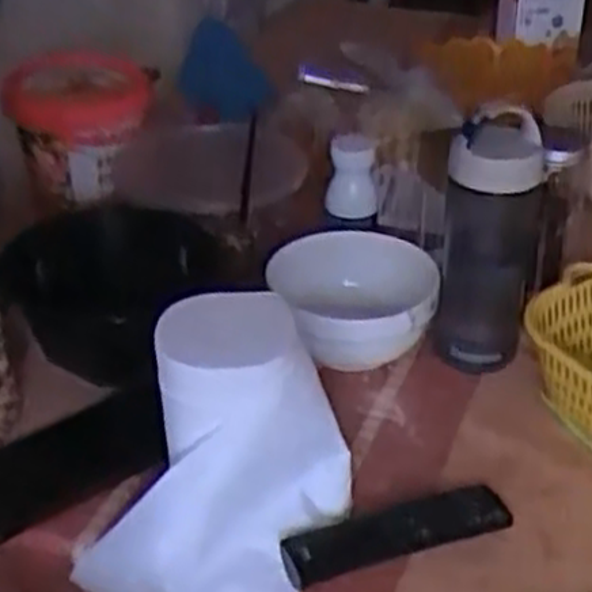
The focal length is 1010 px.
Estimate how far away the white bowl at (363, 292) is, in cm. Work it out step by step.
Edges: (266, 283), (440, 283)
Actual size ≈ 14.1 cm
Size in pixels = 440 − 266 = 174 px
Distance = focal length × actual size / size in pixels = 1010 × 14.1 / 174 = 81.8 cm
